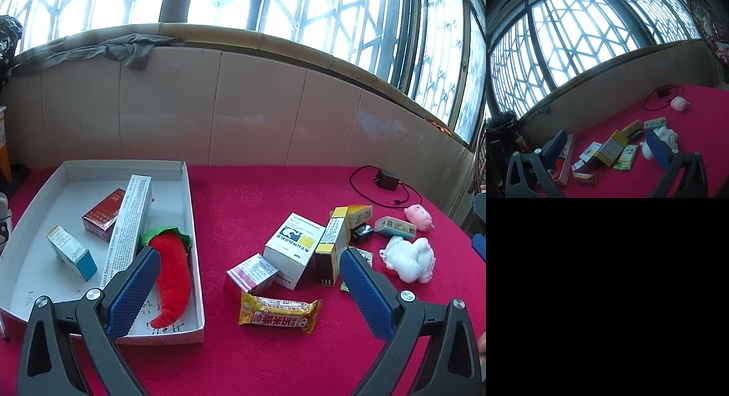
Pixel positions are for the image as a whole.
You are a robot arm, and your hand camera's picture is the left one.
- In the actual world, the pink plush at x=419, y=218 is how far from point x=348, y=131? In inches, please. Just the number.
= 12.3
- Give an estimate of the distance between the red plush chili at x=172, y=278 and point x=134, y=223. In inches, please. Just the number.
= 2.8
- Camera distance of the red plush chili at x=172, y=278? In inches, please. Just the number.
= 7.6
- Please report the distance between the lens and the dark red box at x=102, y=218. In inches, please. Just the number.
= 9.6
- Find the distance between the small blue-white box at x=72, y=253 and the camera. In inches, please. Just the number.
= 6.8
